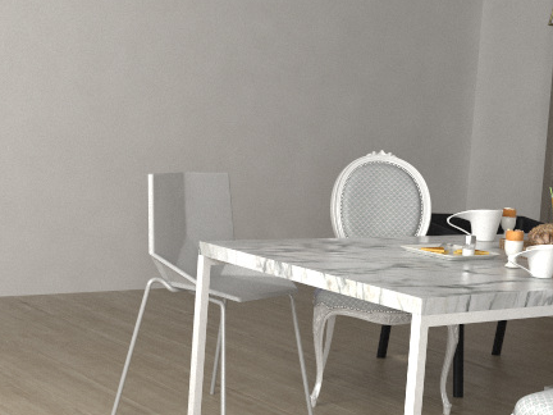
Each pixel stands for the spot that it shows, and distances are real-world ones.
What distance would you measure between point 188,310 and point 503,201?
7.88ft

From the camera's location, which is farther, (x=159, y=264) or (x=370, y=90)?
(x=370, y=90)

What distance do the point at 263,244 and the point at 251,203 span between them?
9.29 ft

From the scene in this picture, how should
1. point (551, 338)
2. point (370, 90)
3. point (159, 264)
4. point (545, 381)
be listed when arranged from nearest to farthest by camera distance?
point (159, 264), point (545, 381), point (551, 338), point (370, 90)

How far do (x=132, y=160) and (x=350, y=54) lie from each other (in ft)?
4.85

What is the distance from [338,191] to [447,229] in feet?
1.36

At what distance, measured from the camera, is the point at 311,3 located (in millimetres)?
6075

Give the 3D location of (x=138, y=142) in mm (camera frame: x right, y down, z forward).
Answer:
(-671, -316, 5532)

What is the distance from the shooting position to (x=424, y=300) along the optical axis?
2444mm

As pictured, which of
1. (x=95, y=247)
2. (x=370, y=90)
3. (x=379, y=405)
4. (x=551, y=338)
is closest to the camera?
(x=379, y=405)

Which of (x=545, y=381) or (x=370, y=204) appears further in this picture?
(x=545, y=381)

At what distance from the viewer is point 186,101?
18.6 feet

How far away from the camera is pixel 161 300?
5.39 metres

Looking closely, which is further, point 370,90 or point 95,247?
point 370,90

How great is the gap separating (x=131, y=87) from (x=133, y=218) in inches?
25.1

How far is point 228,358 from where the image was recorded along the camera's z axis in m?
4.30

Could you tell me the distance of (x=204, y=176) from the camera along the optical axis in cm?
357

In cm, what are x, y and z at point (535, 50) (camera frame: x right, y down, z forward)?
(150, -91, 655)

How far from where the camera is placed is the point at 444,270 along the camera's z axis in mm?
2888

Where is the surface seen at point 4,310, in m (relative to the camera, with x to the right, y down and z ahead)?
(-1.17, 0.44, 4.88)

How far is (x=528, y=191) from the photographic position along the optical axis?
21.6 feet

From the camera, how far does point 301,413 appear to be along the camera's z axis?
3.62 metres

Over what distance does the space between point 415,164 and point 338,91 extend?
0.74m
